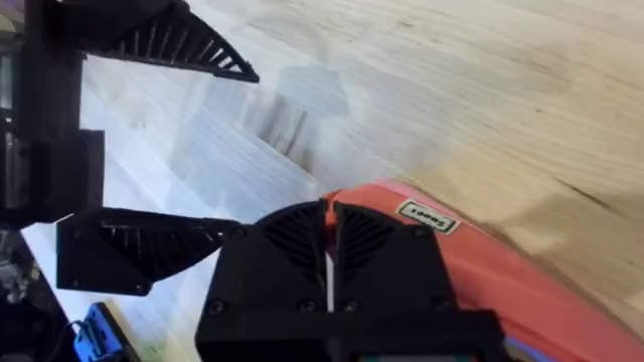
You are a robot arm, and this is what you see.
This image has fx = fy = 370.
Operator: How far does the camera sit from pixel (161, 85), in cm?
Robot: about 45.0 cm
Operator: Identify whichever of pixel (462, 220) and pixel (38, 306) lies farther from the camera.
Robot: pixel (38, 306)
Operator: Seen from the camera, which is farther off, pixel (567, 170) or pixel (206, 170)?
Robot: pixel (206, 170)
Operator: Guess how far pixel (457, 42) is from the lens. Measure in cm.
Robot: about 27.3 cm
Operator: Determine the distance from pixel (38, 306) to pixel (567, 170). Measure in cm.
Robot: about 298.7 cm
